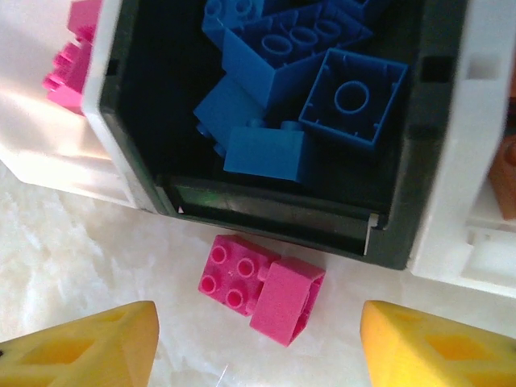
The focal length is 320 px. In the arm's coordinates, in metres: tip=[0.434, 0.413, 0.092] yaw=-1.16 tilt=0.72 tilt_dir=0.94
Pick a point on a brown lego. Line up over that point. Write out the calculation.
Brown lego: at (502, 173)
Spot straight below the gripper: (302, 295)
Error right in the image: about 0.077 m
Error up in the image: about 0.047 m
Image right, in the arm's axes = (cos(yaw), sin(yaw)) = (cos(-1.16), sin(-1.16)) = (0.399, -0.917)
Image up, in the arm's axes = (-sin(yaw), cos(yaw)) = (0.917, 0.399)
Move = error right * image right + error up * image up = 0.077 * (0.399, -0.917) + 0.047 * (0.917, 0.399) = (0.074, -0.052) m
Target = tip + move = (0.434, 0.413) + (0.074, -0.052) = (0.508, 0.361) m
Length of the move = sqrt(0.074^2 + (-0.052)^2) = 0.090 m
Lined up to begin with (within 0.02 m)? 0.090 >= 0.02, so no
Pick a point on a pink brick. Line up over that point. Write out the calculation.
Pink brick: at (287, 298)
Spot straight below the gripper: (302, 295)
Error right in the image: about -0.006 m
Error up in the image: about -0.002 m
Image right, in the arm's axes = (cos(yaw), sin(yaw)) = (cos(-1.16), sin(-1.16)) = (0.399, -0.917)
Image up, in the arm's axes = (-sin(yaw), cos(yaw)) = (0.917, 0.399)
Move = error right * image right + error up * image up = -0.006 * (0.399, -0.917) + (-0.002) * (0.917, 0.399) = (-0.004, 0.005) m
Target = tip + move = (0.434, 0.413) + (-0.004, 0.005) = (0.430, 0.418) m
Length of the move = sqrt((-0.004)^2 + 0.005^2) = 0.006 m
Lined up to begin with (within 0.02 m)? 0.006 < 0.02, so yes
